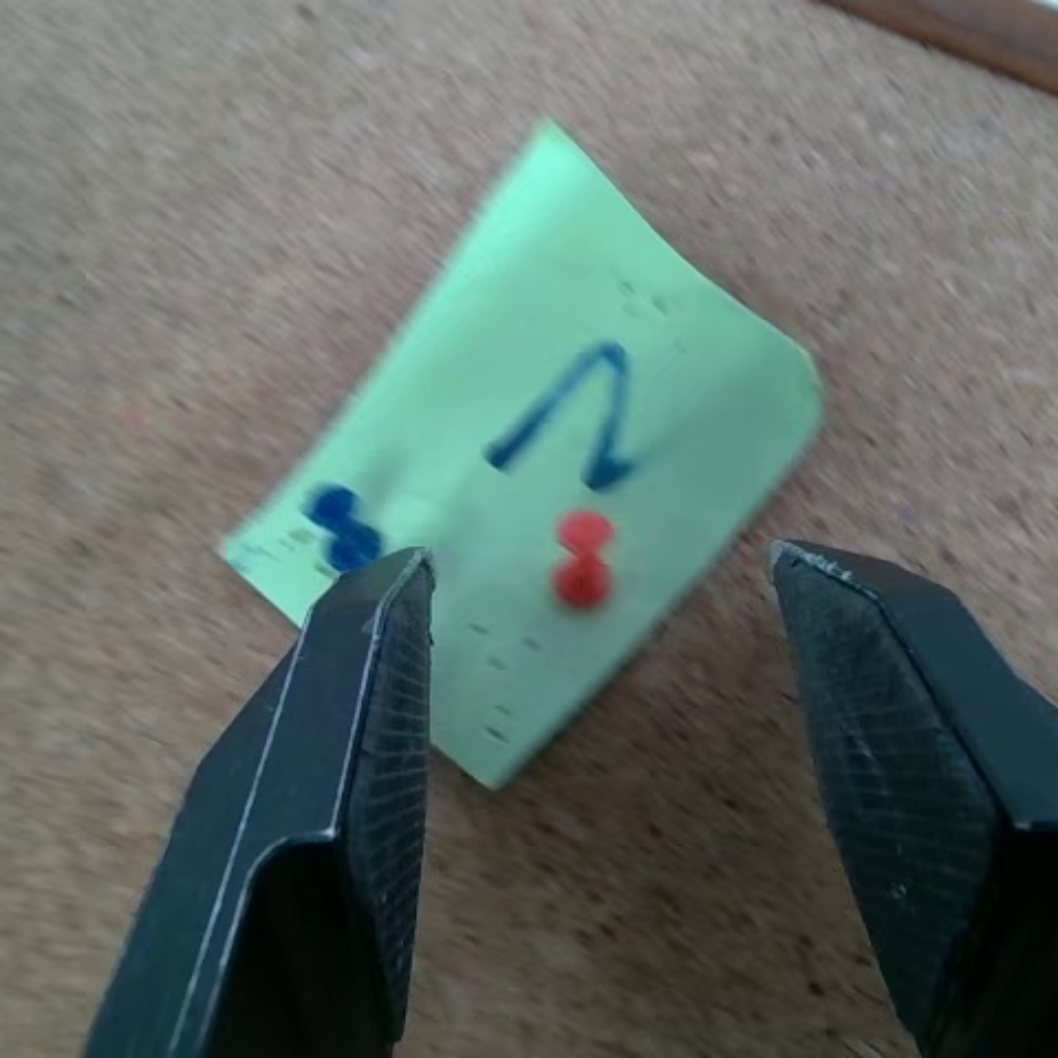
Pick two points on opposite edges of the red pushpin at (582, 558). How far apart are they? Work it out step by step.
True size ~ 1.3 cm
Opposite edges: (580, 609), (584, 512)
Size in the image = sqrt((584 - 580)**2 + (609 - 512)**2) = 97 px
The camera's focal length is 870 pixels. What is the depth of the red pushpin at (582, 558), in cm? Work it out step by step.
Distance from the camera = focal length * true size / size in the image = 870 * 1.3 / 97 = 11.7 cm
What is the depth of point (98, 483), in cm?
12.1
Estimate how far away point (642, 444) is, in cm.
11.5
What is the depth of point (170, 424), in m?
0.12
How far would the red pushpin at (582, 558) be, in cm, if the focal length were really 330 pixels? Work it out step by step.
Distance from the camera = focal length * true size / size in the image = 330 * 1.3 / 97 = 4.4 cm
